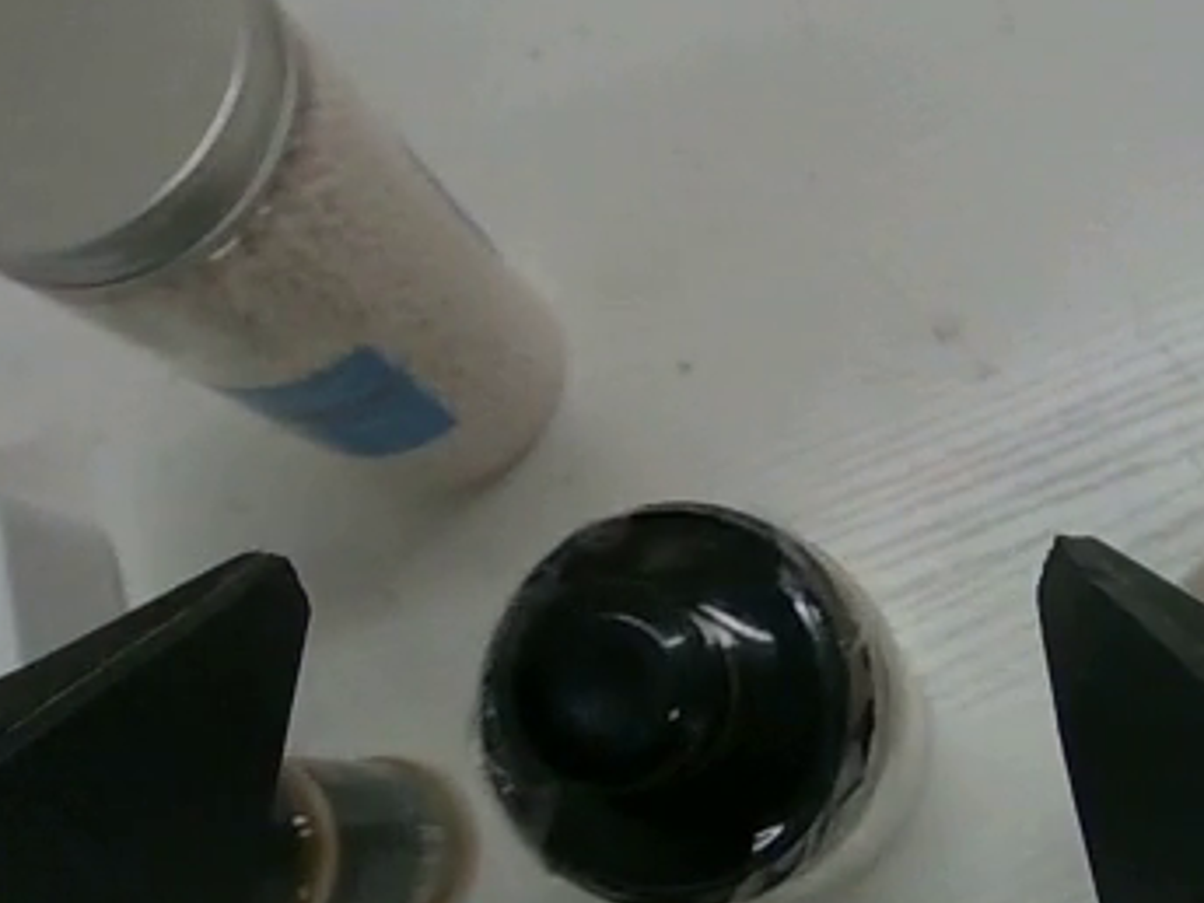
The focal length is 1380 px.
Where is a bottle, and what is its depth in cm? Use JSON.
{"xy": [701, 719], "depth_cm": 17.0}
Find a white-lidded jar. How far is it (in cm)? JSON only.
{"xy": [120, 124], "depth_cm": 19.1}
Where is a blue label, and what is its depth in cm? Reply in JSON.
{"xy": [369, 407], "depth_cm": 26.3}
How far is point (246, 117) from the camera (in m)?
0.192
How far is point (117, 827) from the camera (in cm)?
10.5
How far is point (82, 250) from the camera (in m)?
0.189
